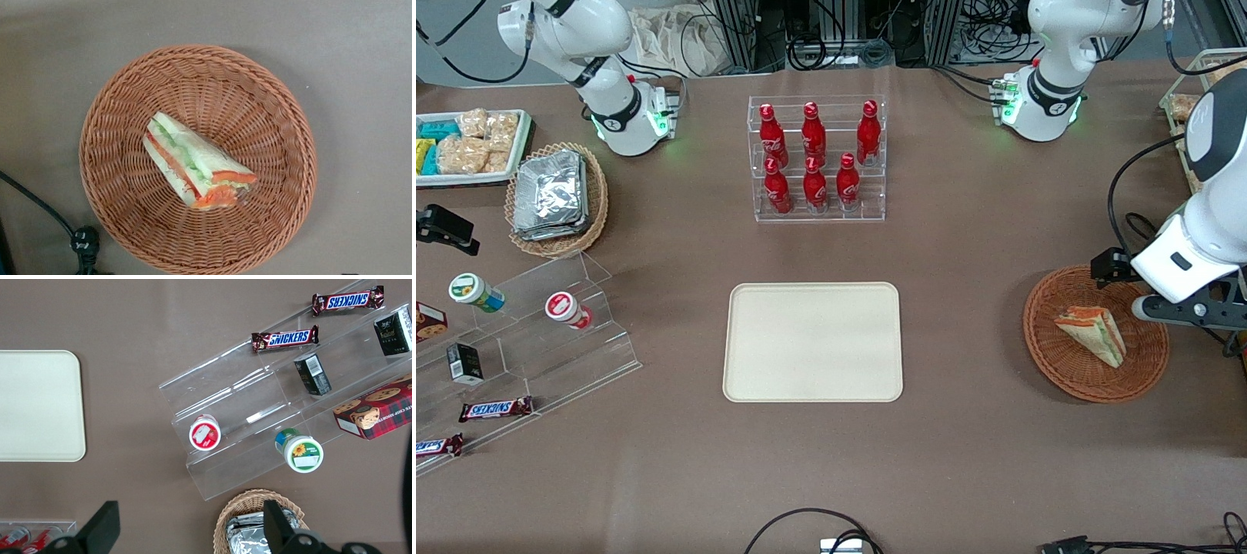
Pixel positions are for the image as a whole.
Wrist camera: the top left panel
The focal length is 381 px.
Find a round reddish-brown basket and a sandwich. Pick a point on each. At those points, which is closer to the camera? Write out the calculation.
Round reddish-brown basket: pixel (110, 211), depth ≈ 49.4 cm
Sandwich: pixel (196, 172), depth ≈ 40.1 cm
Comparison: 40.1 < 49.4
Closer to the camera: sandwich
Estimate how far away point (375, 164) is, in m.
0.50
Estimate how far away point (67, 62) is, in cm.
49.7
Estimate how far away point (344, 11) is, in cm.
46.1
